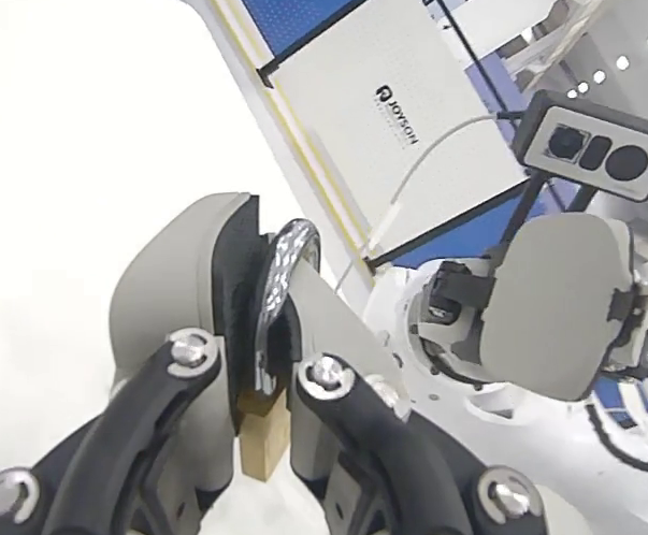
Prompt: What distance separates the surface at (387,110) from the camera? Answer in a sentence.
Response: The distance from the camera to the surface at (387,110) is 2.929m.

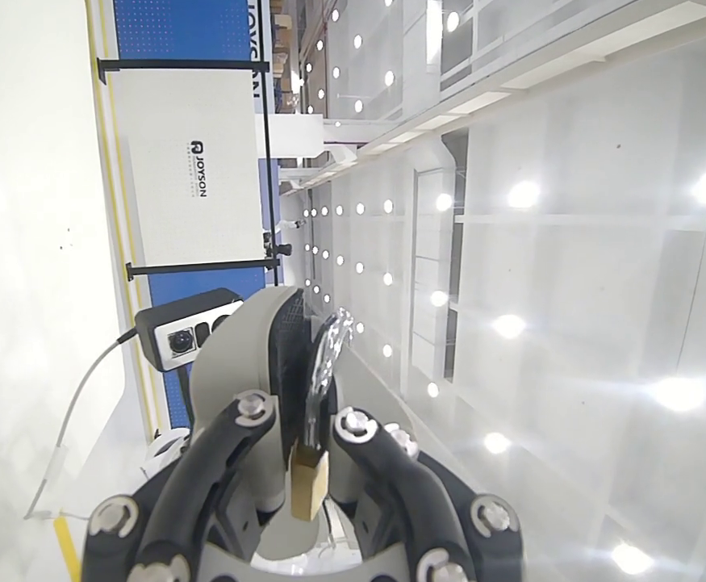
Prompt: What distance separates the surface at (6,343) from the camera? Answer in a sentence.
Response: The distance from the camera to the surface at (6,343) is 0.274m.

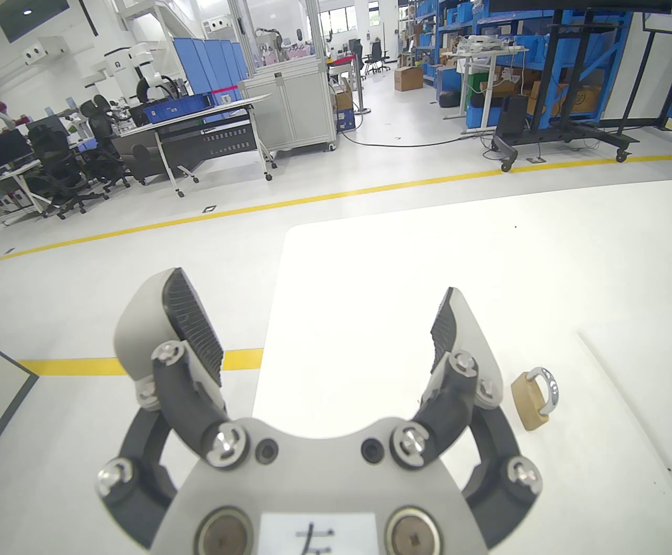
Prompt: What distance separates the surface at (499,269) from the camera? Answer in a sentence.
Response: The distance from the camera to the surface at (499,269) is 0.357m.

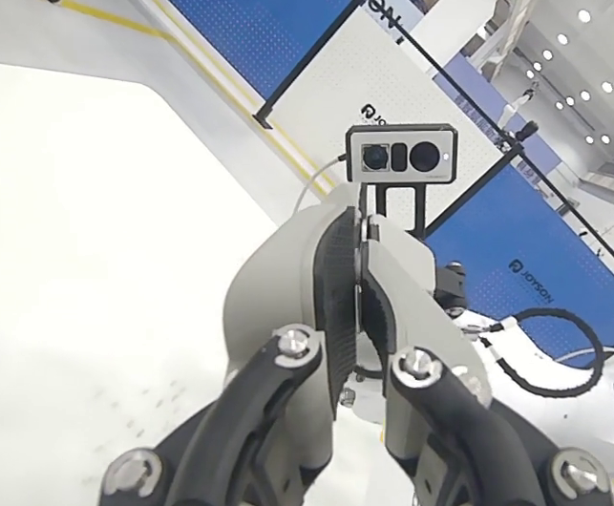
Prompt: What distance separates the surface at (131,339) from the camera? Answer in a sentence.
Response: The distance from the camera to the surface at (131,339) is 0.386m.

